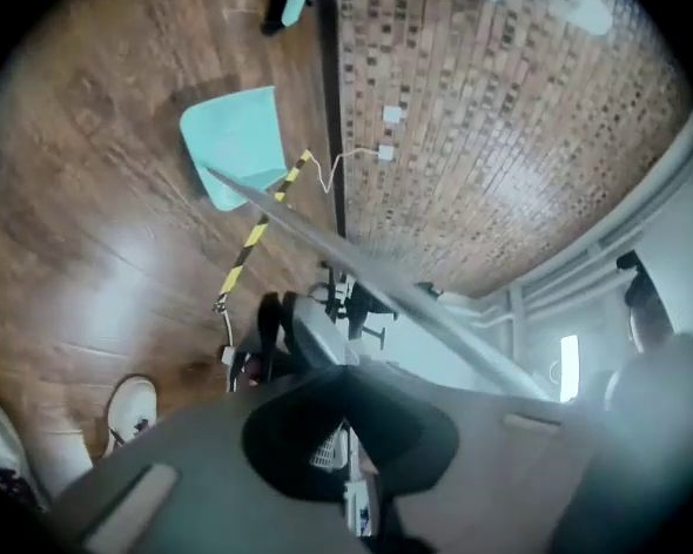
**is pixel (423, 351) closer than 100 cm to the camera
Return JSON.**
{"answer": false}

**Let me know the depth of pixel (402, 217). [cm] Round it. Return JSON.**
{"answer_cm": 149}

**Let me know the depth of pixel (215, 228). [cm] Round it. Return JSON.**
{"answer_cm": 38}

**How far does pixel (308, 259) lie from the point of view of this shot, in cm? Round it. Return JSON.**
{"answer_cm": 114}

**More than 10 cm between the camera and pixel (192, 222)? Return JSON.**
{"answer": true}

